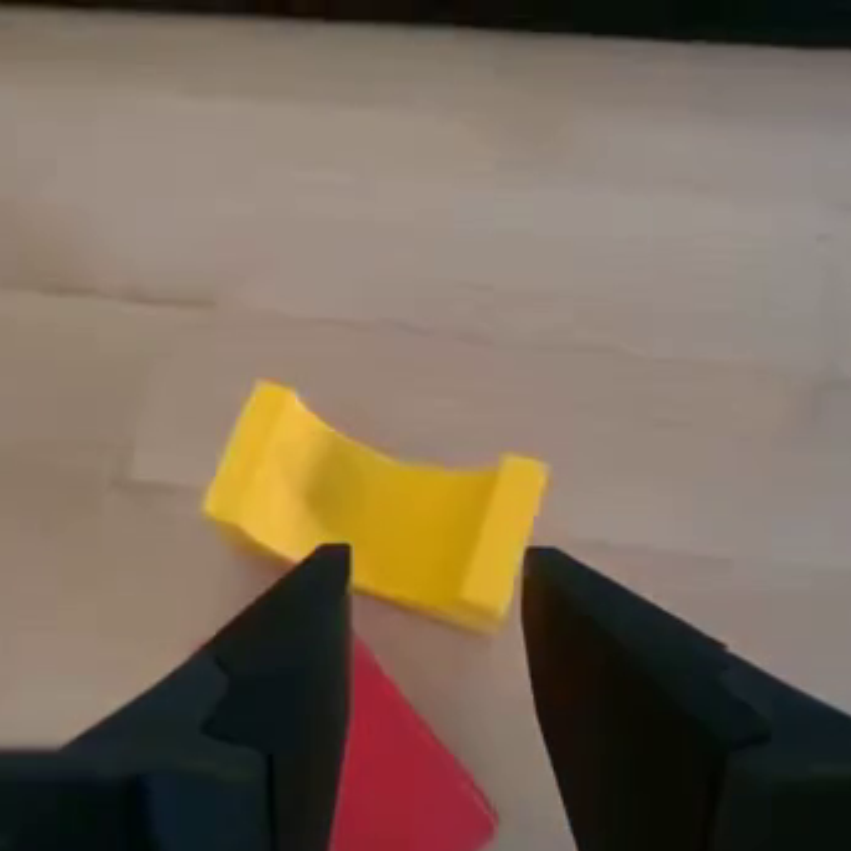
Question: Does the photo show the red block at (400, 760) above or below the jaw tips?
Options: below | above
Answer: below

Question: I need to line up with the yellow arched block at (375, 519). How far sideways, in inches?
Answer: 0.4 in to the left

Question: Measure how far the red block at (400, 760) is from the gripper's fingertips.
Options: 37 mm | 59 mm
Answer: 59 mm

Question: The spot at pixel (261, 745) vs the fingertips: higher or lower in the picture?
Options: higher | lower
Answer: lower

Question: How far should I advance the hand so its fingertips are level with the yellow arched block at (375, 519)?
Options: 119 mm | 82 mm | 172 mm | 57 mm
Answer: 57 mm

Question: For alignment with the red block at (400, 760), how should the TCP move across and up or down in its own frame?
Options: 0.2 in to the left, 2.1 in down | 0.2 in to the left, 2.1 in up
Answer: 0.2 in to the left, 2.1 in down

